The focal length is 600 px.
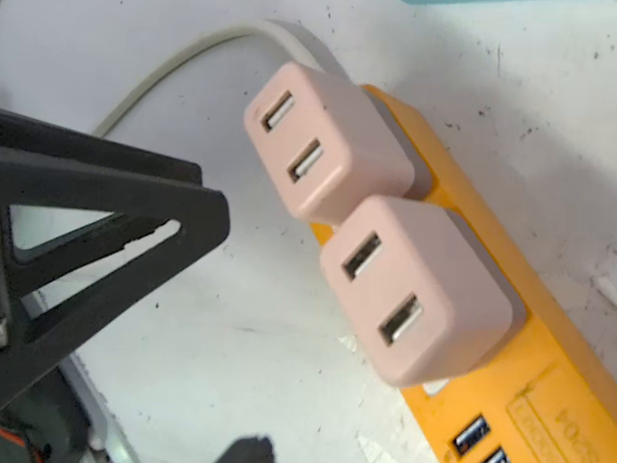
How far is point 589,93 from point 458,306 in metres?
0.100

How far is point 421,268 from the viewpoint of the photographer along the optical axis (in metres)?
0.145

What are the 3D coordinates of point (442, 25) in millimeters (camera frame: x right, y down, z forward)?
(54, -78, 233)

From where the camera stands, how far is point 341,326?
0.248m

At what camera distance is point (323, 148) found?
16.8 cm

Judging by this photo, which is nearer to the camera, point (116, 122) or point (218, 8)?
point (218, 8)

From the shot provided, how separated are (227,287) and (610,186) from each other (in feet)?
0.554

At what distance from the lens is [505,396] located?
0.174 m

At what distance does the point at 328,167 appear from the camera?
0.165m

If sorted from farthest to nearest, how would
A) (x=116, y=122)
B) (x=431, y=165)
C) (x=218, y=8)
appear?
(x=116, y=122), (x=218, y=8), (x=431, y=165)

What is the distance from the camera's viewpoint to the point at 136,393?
311 millimetres

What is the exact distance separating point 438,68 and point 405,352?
0.415ft

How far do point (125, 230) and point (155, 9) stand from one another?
0.154 meters

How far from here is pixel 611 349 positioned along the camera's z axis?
0.603ft

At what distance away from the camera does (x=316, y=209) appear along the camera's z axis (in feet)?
0.557

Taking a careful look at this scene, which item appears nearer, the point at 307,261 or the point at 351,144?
the point at 351,144

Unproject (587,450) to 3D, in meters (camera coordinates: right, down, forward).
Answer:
(0.075, 0.055, 0.159)

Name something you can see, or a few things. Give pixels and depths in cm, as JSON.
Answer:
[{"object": "pink plug", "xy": [415, 288], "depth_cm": 14.5}, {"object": "orange power strip", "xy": [554, 344], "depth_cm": 16.7}]
